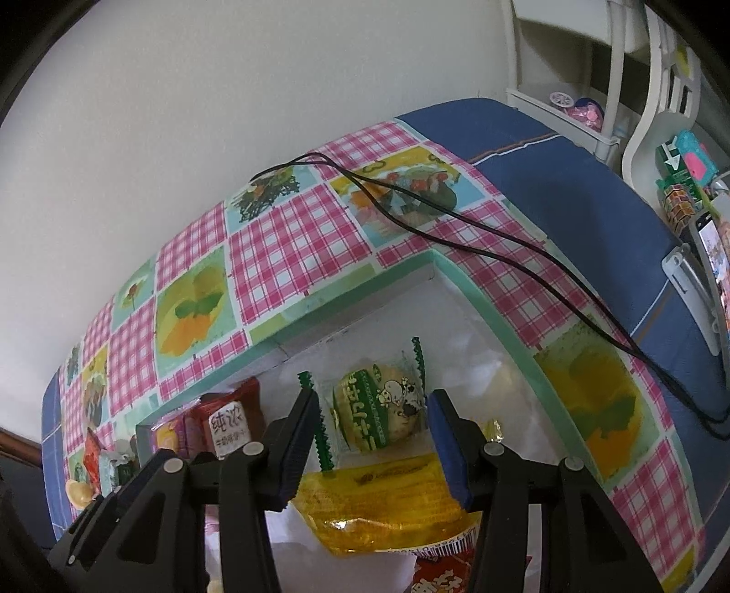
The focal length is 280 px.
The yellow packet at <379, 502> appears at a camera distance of 4 in.
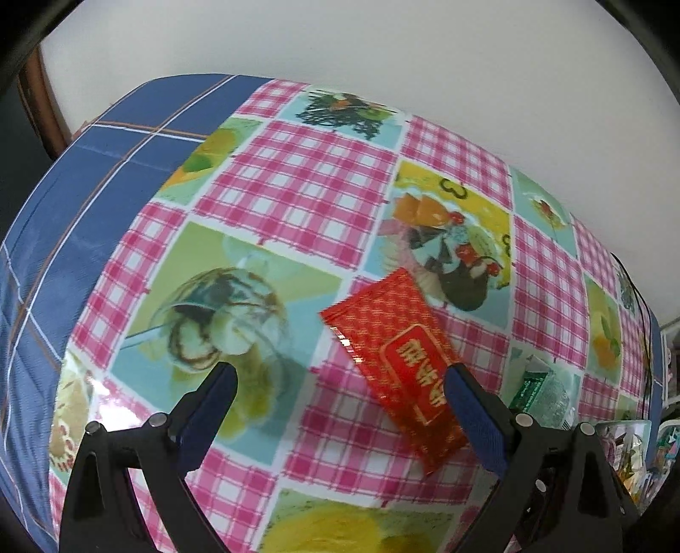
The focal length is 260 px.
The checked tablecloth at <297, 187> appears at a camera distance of 7 in.
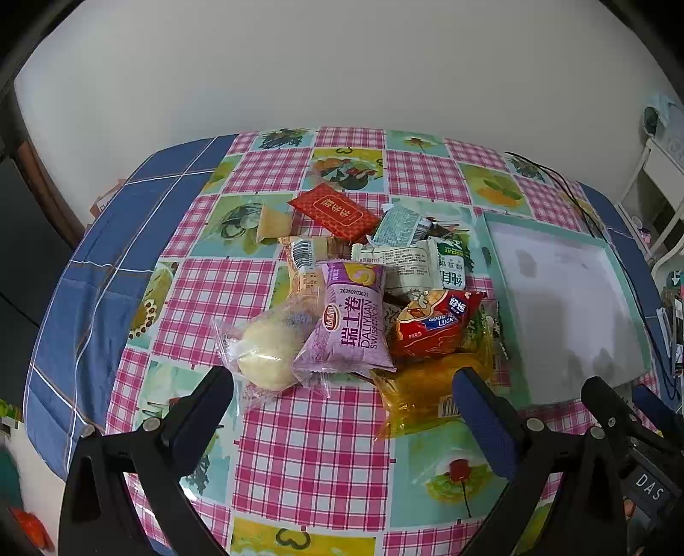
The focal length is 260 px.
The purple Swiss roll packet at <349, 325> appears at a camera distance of 7 in.
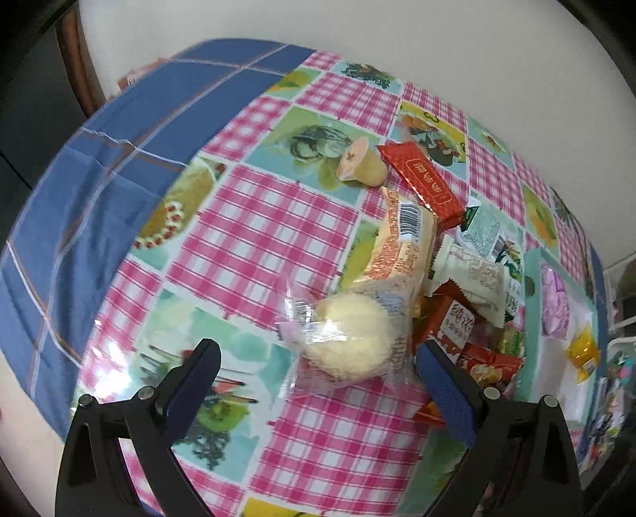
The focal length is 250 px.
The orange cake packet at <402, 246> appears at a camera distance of 7 in.
